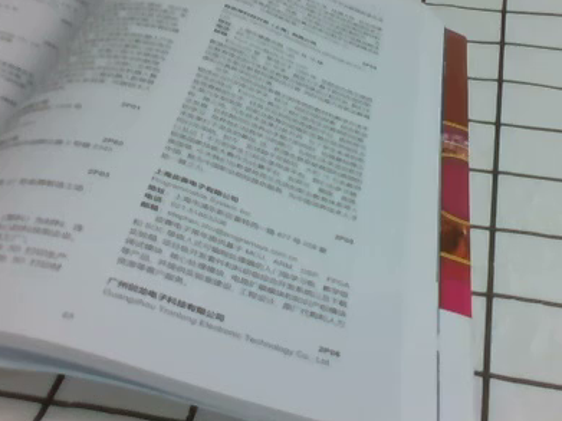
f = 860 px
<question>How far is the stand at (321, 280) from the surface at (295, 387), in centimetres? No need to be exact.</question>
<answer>No stand in view.</answer>
<question>Please report the distance between the lens and the surface at (381, 242). Report lengths in centimetres. No need to be exact.</question>
<answer>34</answer>
<question>Locate the book with one point.</question>
<answer>(207, 160)</answer>
